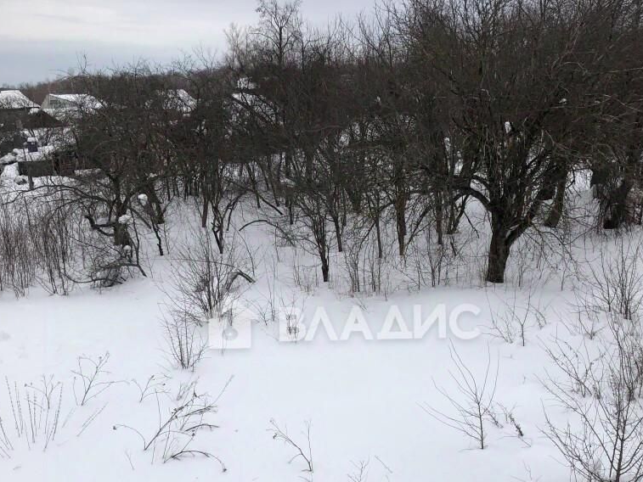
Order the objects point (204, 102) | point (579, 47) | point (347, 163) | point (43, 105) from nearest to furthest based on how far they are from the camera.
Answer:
1. point (579, 47)
2. point (347, 163)
3. point (204, 102)
4. point (43, 105)

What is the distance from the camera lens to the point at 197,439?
5.21 m

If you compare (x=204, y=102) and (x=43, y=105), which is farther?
(x=43, y=105)

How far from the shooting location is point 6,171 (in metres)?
24.9

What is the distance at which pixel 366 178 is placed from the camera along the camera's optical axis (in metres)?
9.66

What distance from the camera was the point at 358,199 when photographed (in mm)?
10306

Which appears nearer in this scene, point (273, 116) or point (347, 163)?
point (347, 163)

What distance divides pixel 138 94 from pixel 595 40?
10733mm

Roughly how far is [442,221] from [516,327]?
4.70 metres

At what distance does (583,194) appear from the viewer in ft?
42.6

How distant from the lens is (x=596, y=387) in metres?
5.51

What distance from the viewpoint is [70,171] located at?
1538 cm

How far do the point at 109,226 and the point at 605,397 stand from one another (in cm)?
1039

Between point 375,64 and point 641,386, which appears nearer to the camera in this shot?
point 641,386

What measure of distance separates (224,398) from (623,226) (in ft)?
31.4

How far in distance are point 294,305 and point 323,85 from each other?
23.1 feet

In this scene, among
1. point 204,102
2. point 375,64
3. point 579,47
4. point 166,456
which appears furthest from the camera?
point 204,102

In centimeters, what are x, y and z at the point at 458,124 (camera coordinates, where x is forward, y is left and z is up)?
(832, -230, 196)

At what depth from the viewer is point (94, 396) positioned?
20.1ft

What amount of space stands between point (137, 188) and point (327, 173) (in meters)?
4.75

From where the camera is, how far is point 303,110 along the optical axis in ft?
41.1

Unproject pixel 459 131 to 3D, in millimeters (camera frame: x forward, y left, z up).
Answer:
(8616, -2410, 1898)

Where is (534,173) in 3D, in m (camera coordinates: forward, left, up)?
(8.03, -3.48, 1.10)
